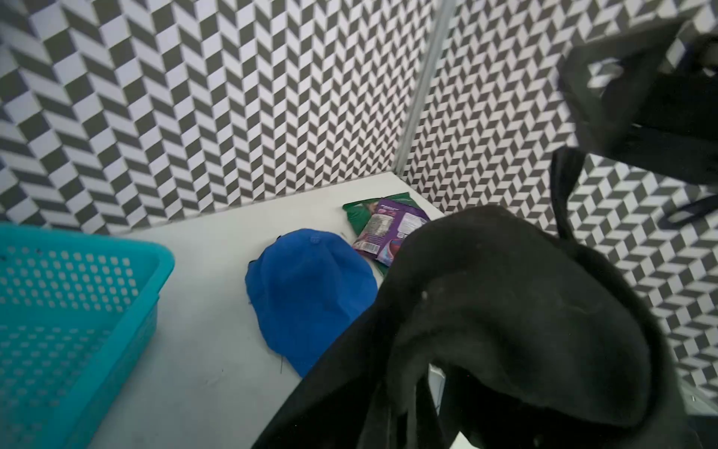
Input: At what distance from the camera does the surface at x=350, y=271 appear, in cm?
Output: About 37 cm from the camera.
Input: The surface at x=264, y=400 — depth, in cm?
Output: The depth is 30 cm.
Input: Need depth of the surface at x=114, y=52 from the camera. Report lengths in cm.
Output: Somewhere near 31 cm.
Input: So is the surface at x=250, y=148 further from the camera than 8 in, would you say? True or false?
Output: true
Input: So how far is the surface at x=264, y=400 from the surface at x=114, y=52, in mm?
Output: Straight line: 440 mm.
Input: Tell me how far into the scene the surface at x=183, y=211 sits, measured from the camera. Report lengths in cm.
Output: 47 cm, roughly.
